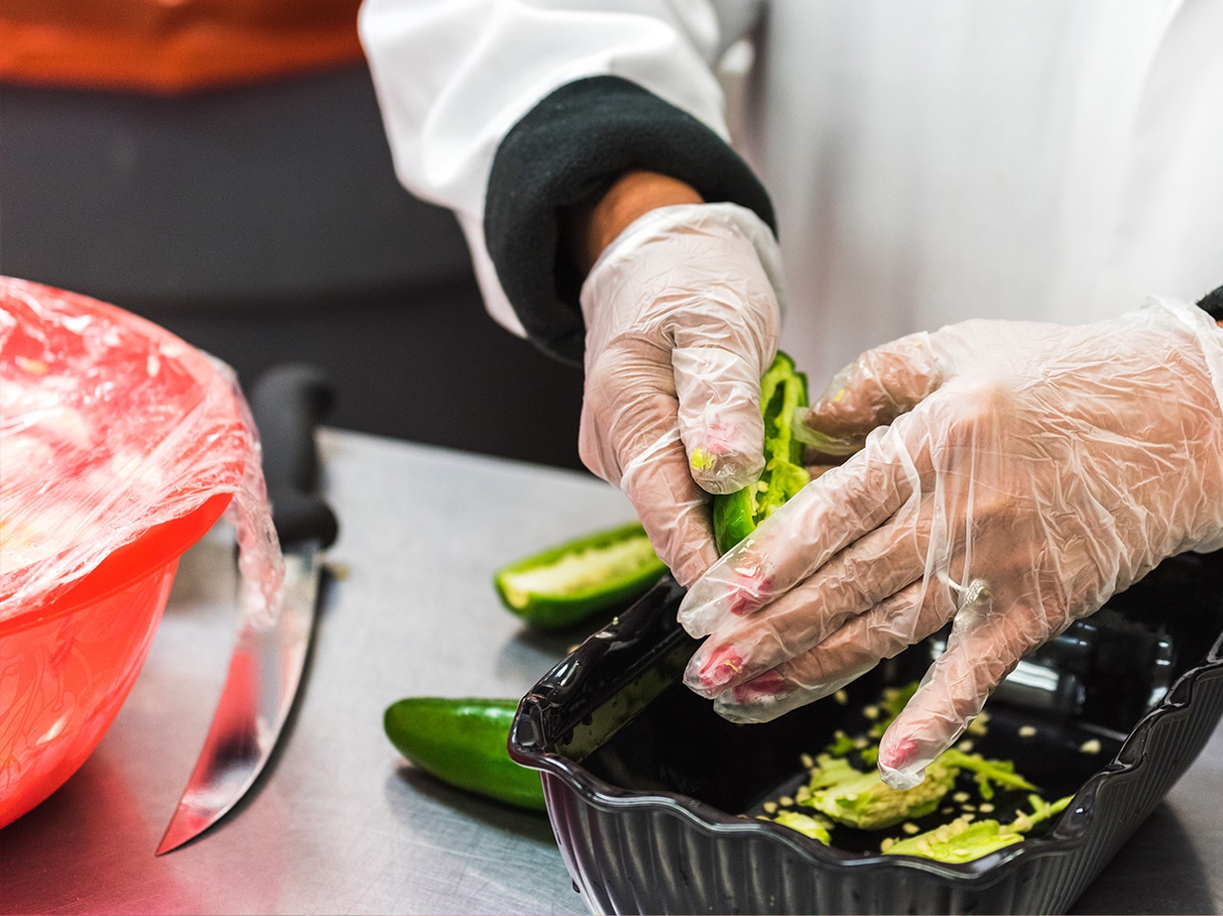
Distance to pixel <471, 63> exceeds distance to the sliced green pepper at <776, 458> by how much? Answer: The gap is 13.4 cm.
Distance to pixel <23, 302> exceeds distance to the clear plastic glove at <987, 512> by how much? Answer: The gap is 9.0 cm.
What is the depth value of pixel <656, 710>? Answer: 54.6 cm or so.
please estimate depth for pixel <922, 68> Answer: It's roughly 71.7 cm from the lens.
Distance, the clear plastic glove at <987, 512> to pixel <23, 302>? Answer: Best guess: 33.9 cm.
